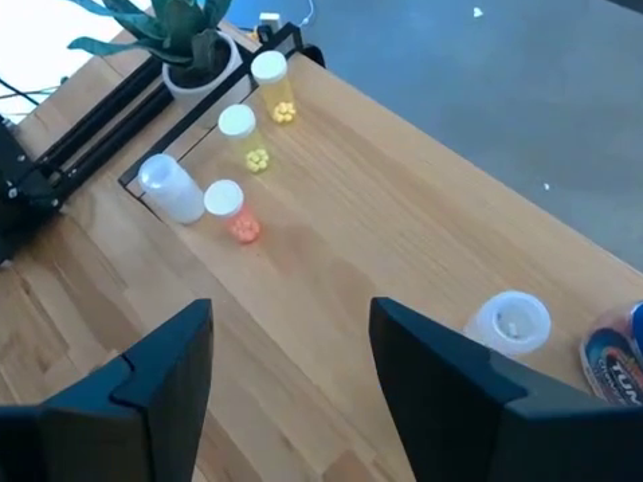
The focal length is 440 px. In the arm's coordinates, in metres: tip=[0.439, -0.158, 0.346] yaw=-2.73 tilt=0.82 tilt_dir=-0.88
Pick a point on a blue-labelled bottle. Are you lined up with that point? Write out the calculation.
Blue-labelled bottle: pixel (631, 355)
Where the gripper would land if lowered vertically: (359, 388)
Error right in the picture ~ 0.131 m
Error up in the picture ~ 0.007 m
Picture right, in the arm's axes = (cos(yaw), sin(yaw)) = (cos(-2.73), sin(-2.73)) = (-0.916, -0.400)
Picture up, in the arm's axes = (-sin(yaw), cos(yaw)) = (0.400, -0.916)
Move = error right * picture right + error up * picture up = 0.131 * (-0.916, -0.400) + 0.007 * (0.400, -0.916) = (-0.117, -0.059) m
Goal = tip + move = (0.439, -0.158) + (-0.117, -0.059) = (0.322, -0.217) m
Distance to move = sqrt((-0.117)**2 + (-0.059)**2) = 0.131 m
Lined up (within 0.02 m)? 0.131 >= 0.02, so no
